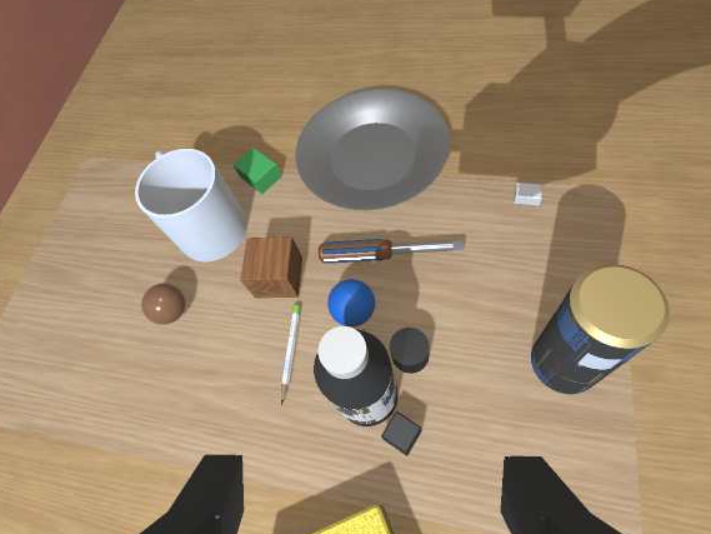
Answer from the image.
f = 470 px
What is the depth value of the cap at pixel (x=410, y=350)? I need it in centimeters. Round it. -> Somewhere near 39 cm.
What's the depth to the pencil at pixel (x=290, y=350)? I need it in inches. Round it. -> 17 in, roughly.
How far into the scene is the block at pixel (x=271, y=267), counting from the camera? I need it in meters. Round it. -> Somewhere near 0.43 m.
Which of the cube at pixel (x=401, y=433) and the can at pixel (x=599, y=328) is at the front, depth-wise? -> That's the can.
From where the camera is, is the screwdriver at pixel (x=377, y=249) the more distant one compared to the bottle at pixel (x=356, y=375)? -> Yes.
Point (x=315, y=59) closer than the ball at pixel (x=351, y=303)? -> No.
